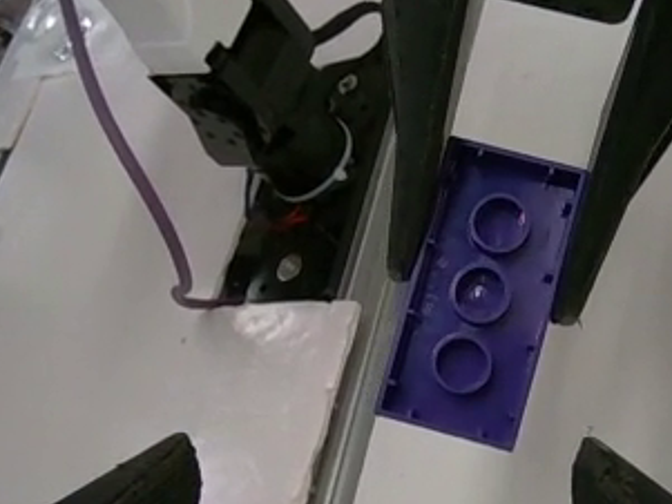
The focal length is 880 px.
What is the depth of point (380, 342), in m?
0.525
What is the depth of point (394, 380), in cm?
19.4
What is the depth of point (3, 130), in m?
0.905
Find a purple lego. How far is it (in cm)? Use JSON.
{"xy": [487, 270], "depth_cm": 19.3}
